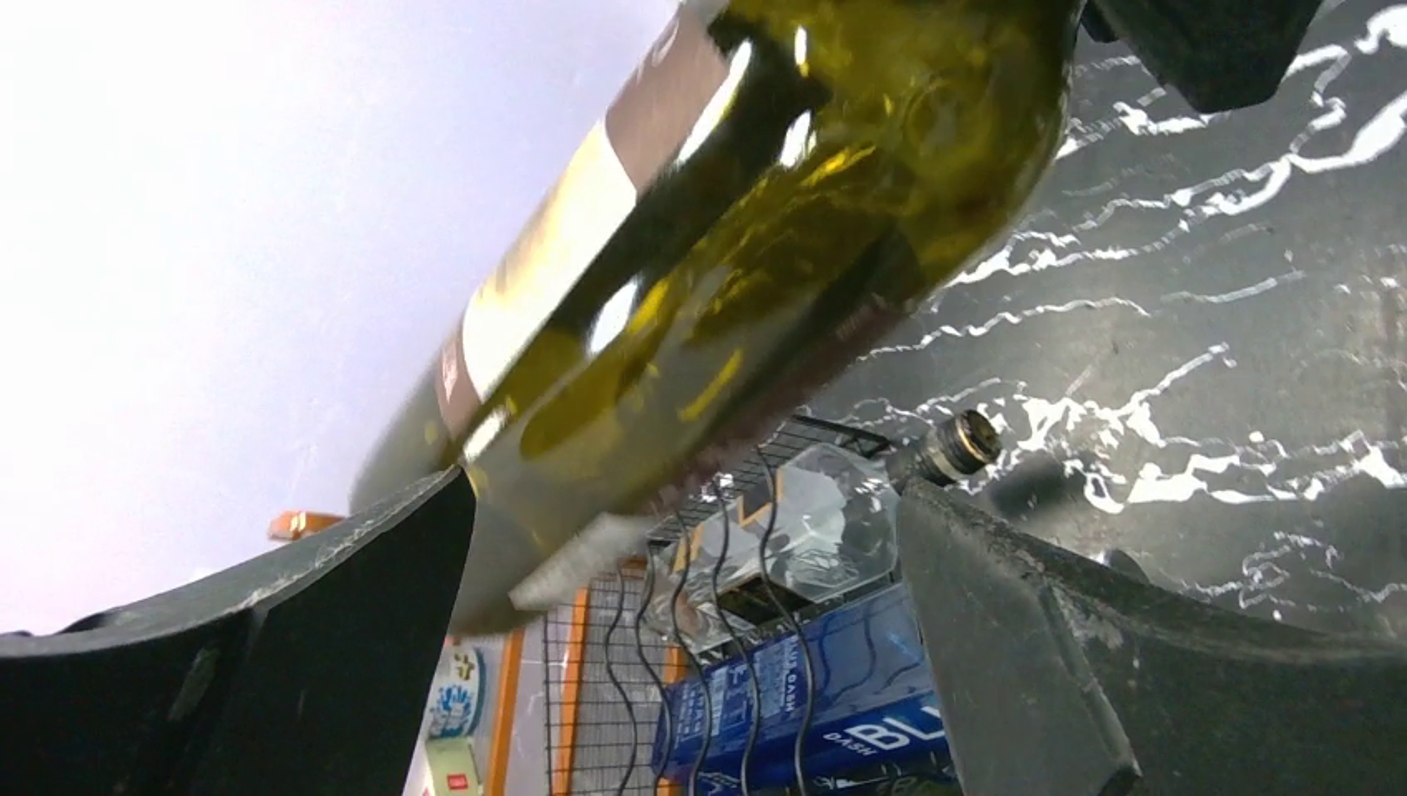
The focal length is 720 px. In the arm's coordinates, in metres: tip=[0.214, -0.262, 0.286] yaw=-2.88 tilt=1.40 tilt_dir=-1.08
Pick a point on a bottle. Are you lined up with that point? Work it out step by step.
Bottle: pixel (818, 150)
Going straight down, the gripper lands at: (1203, 603)
Offset right in the picture: about 0.060 m (measured in the arm's xy plane; from this camera angle, the point appears left of the landing spot)
Offset up in the picture: about 0.037 m
Picture right, in the arm's axes = (cos(yaw), sin(yaw)) = (cos(-2.88), sin(-2.88)) = (-0.966, -0.259)
Picture up, in the arm's axes = (-sin(yaw), cos(yaw)) = (0.259, -0.966)
Move = offset right * picture right + offset up * picture up = 0.060 * (-0.966, -0.259) + 0.037 * (0.259, -0.966) = (-0.048, -0.051) m
Target = tip + move = (0.214, -0.262) + (-0.048, -0.051) = (0.166, -0.313) m
Distance to move = sqrt((-0.048)^2 + (-0.051)^2) = 0.070 m
Lined up (within 0.02 m)? 0.070 >= 0.02, so no
